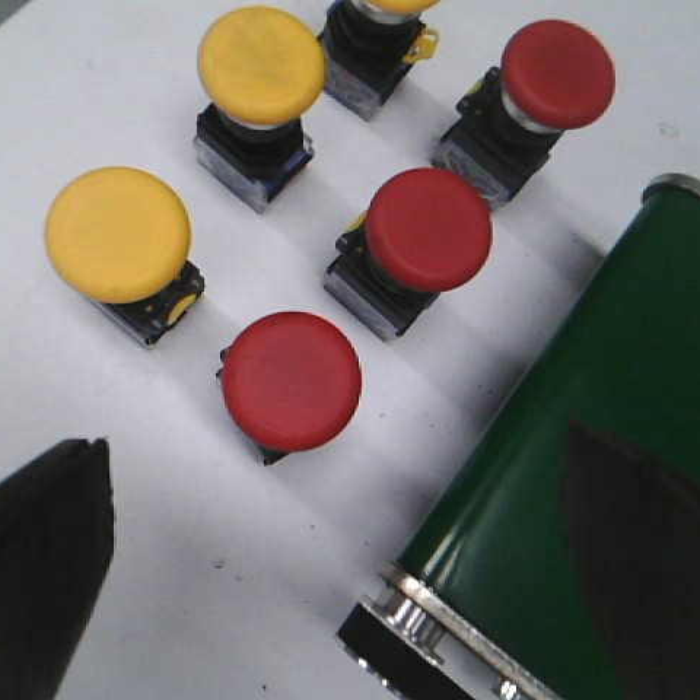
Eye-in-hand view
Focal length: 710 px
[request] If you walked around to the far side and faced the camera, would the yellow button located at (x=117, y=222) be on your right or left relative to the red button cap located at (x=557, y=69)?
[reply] right
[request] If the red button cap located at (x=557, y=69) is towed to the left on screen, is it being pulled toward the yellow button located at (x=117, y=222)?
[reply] yes
